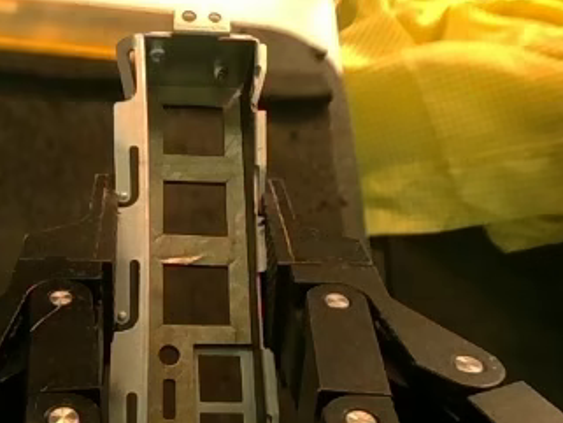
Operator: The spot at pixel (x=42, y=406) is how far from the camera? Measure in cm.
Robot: Looks like 8.6 cm.
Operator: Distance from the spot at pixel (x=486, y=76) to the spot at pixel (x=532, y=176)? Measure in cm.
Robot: Looks like 7.4 cm.
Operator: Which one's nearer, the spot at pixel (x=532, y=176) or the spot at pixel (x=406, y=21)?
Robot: The spot at pixel (x=532, y=176) sits closer.
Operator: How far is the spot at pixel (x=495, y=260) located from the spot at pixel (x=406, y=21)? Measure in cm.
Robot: Roughly 20.9 cm in a straight line.
